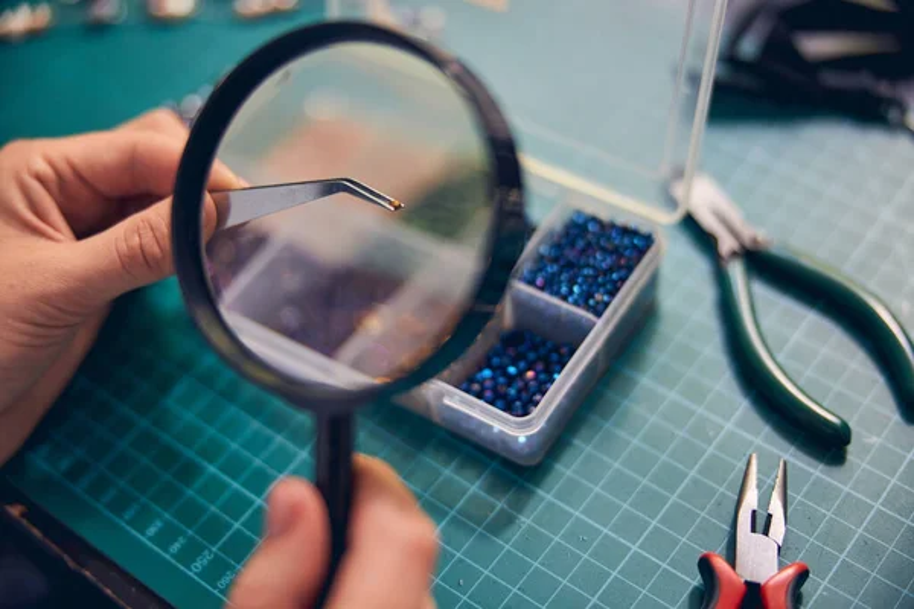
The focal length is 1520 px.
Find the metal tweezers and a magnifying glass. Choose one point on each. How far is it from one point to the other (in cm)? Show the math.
Metal tweezers: at (291, 198), depth ≈ 34.6 cm
Magnifying glass: at (346, 224), depth ≈ 43.7 cm
Gap across the image ≈ 0.6 cm
Depth gap = 43.7 - 34.6 = 9.1 cm
Total distance = √(gap across the image² + depth gap²) = √(0.6² + 9.1²) = 9.1 cm
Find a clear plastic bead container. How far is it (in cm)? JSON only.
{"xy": [556, 329], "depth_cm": 40.7}
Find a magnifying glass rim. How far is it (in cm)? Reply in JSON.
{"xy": [206, 156], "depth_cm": 31.4}
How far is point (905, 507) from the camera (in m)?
0.375
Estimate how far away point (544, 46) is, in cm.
46.7
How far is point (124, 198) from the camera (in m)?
0.419
